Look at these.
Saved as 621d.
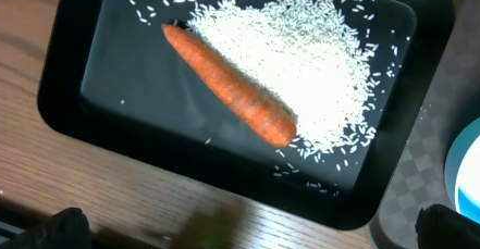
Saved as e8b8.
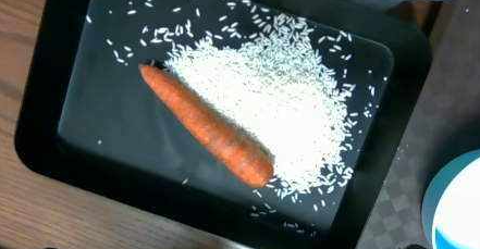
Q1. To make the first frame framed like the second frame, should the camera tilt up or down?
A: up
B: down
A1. A

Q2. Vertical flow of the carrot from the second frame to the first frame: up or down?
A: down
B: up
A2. B

